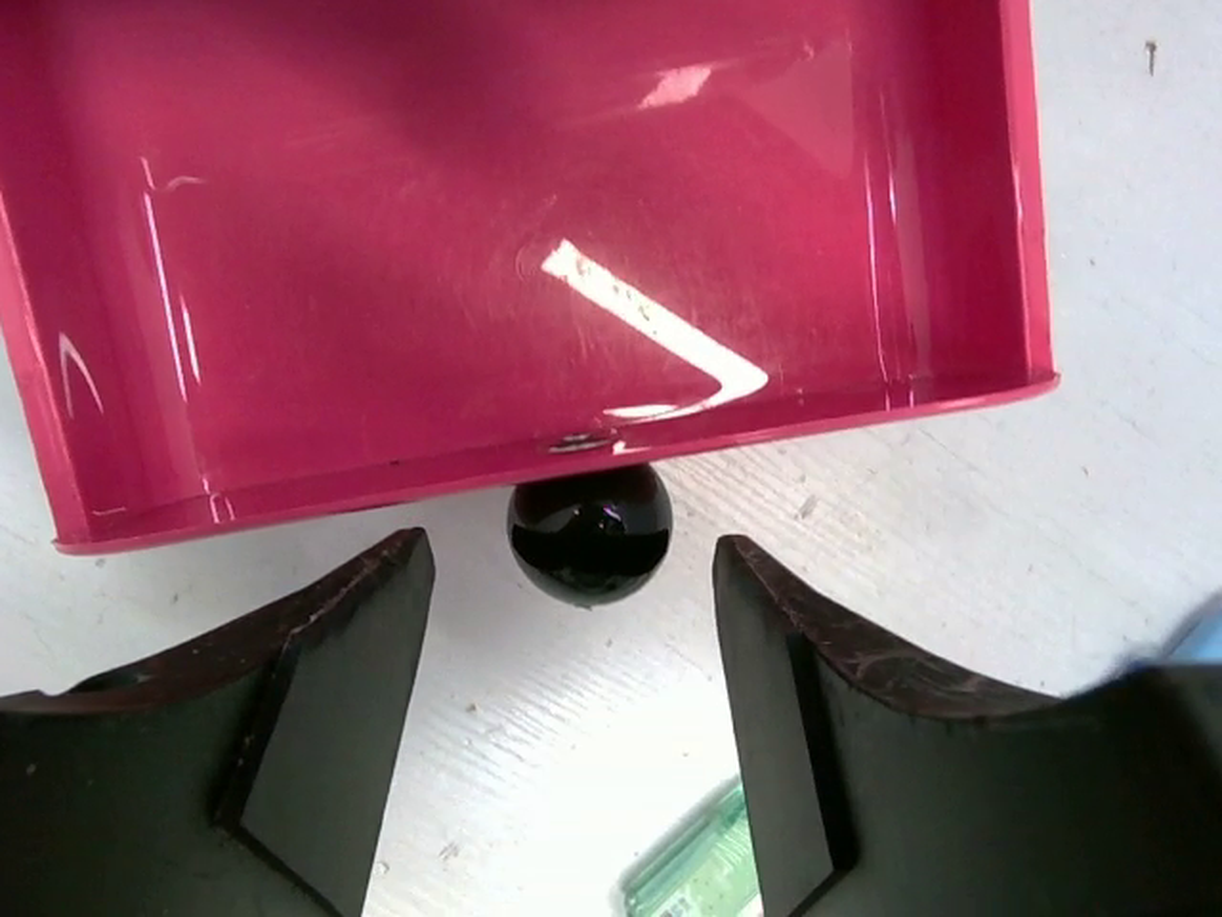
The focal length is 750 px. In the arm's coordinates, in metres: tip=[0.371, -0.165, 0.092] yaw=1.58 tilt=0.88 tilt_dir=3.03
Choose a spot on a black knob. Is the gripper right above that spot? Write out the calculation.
Black knob: at (589, 533)
Where the gripper would land: (569, 549)
Error right in the image ≈ 0.003 m
Error up in the image ≈ 0.004 m
Image right, in the arm's axes = (cos(yaw), sin(yaw)) = (cos(1.58), sin(1.58)) = (-0.009, 1.000)
Image up, in the arm's axes = (-sin(yaw), cos(yaw)) = (-1.000, -0.009)
Move = error right * image right + error up * image up = 0.003 * (-0.009, 1.000) + 0.004 * (-1.000, -0.009) = (-0.004, 0.003) m
Goal = tip + move = (0.371, -0.165) + (-0.004, 0.003) = (0.367, -0.162) m
Distance to move = sqrt((-0.004)^2 + 0.003^2) = 0.005 m
Lined up (within 0.02 m)? 0.005 < 0.02, so yes
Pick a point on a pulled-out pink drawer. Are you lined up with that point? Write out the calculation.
Pulled-out pink drawer: at (478, 249)
Where the gripper would land: (569, 549)
Error right in the image ≈ -0.020 m
Error up in the image ≈ 0.077 m
Image right, in the arm's axes = (cos(yaw), sin(yaw)) = (cos(1.58), sin(1.58)) = (-0.009, 1.000)
Image up, in the arm's axes = (-sin(yaw), cos(yaw)) = (-1.000, -0.009)
Move = error right * image right + error up * image up = -0.020 * (-0.009, 1.000) + 0.077 * (-1.000, -0.009) = (-0.077, -0.021) m
Goal = tip + move = (0.371, -0.165) + (-0.077, -0.021) = (0.294, -0.186) m
Distance to move = sqrt((-0.077)^2 + (-0.021)^2) = 0.080 m
Lined up (within 0.02 m)? 0.080 >= 0.02, so no
